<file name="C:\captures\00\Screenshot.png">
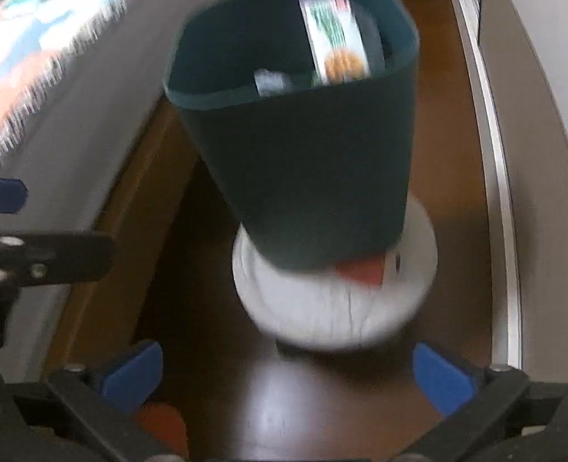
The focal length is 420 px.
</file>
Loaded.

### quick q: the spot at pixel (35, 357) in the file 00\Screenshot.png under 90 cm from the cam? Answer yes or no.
yes

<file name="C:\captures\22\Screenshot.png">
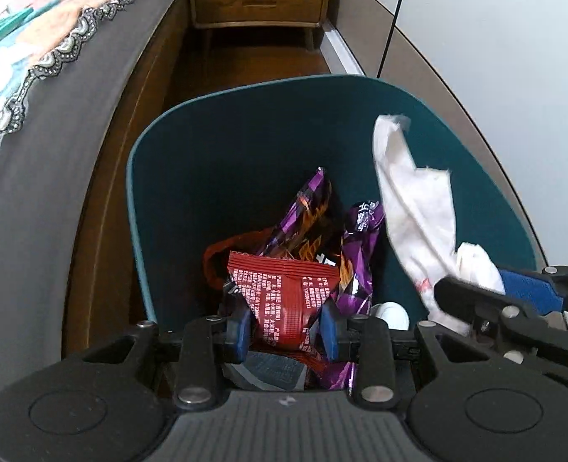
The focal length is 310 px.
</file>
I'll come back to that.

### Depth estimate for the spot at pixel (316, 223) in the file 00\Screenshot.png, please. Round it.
44 cm from the camera.

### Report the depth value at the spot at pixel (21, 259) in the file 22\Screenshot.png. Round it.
20 cm, roughly.

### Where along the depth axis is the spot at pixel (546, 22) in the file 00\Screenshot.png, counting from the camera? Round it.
About 37 cm from the camera.

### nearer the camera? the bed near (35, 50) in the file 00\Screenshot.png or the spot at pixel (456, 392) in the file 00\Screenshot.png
Closer: the spot at pixel (456, 392) in the file 00\Screenshot.png

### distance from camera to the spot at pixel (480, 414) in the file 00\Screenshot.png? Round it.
About 7 cm.

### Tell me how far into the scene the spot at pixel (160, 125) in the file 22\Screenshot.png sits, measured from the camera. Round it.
Roughly 19 cm.

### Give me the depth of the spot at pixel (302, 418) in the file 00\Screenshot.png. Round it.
The spot at pixel (302, 418) in the file 00\Screenshot.png sits about 60 cm away.

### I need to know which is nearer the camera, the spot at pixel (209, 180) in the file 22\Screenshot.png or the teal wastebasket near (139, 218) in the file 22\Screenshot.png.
Looks like the teal wastebasket near (139, 218) in the file 22\Screenshot.png.

